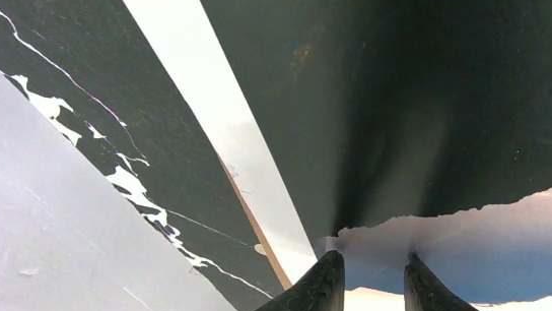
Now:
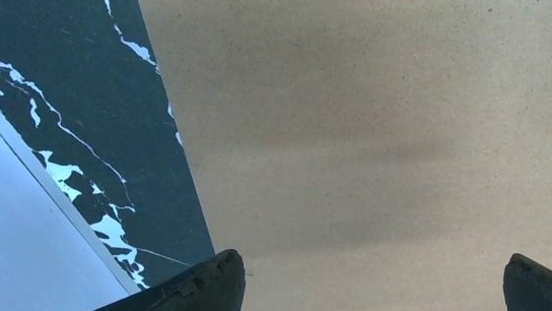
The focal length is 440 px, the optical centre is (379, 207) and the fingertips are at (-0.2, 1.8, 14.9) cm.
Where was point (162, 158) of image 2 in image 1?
[159, 97]
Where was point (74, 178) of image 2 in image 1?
[66, 115]
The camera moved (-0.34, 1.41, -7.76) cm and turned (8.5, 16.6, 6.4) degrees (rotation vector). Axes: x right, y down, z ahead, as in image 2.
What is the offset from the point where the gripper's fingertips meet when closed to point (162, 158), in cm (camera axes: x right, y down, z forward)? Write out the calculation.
In image 1: (159, 97)
Lens distortion: small
Corrected for the turn = (159, 97) rotated by (-8.5, -16.6, -6.4) degrees = (-35, 186)
Parallax in x = -35 - 162 = -197 px
Pixels from centre = -35 - 379 = -414 px
Depth = (focal length · move right - pixels from centre · move ahead) / parallax = (440 · (-0.34) - (-414) · (-7.76)) / (-197) = (-149.6 - 3212.64) / (-197) = -3362.24 / (-197) = 17.1 cm
Right of the camera = (x - centre x) · depth / focal length = (162 - 379) · 17.1 / 440 = -8.4 cm
Down from the camera = (y - centre y) · depth / focal length = (158 - 207) · 17.1 / 440 = -1.9 cm
Offset = (right, down, depth) - fingertips = (-8.4, -1.9, 17.1) - (-0.2, 1.8, 14.9) = (-8.2, -3.7, 2.2) cm
If I closed now, would that point be between the fingertips? no
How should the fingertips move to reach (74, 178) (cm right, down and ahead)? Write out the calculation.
In image 1: (66, 115)
Lens distortion: small
Corrected for the turn = (66, 115) rotated by (-8.5, -16.6, -6.4) degrees = (-184, 218)
Parallax in x = -184 - 74 = -258 px
Pixels from centre = -184 - 379 = -563 px
Depth = (focal length · move right - pixels from centre · move ahead) / parallax = (440 · (-0.34) - (-563) · (-7.76)) / (-258) = (-149.6 - 4368.88) / (-258) = -4518.48 / (-258) = 17.5 cm
Right of the camera ≈ -12.3 cm
Down from the camera ≈ -1.2 cm
Offset = (right, down, depth) - fingertips = (-12.3, -1.2, 17.5) - (-0.2, 1.8, 14.9) = (-12.1, -3.0, 2.6) cm
If I closed now, would that point be between the fingertips? no
